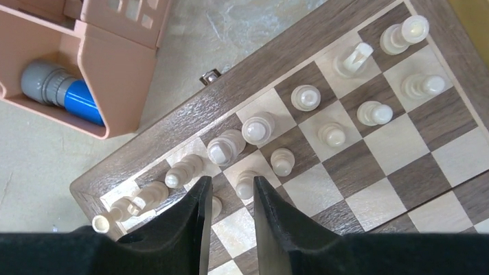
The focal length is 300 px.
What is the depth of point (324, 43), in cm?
18.8
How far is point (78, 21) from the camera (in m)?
0.14
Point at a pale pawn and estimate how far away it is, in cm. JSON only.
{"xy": [281, 157], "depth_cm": 19.3}
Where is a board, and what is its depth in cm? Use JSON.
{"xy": [421, 173], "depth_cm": 19.1}
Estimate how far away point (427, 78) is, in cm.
15.9
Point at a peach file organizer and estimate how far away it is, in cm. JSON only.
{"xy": [87, 26], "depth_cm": 14.3}
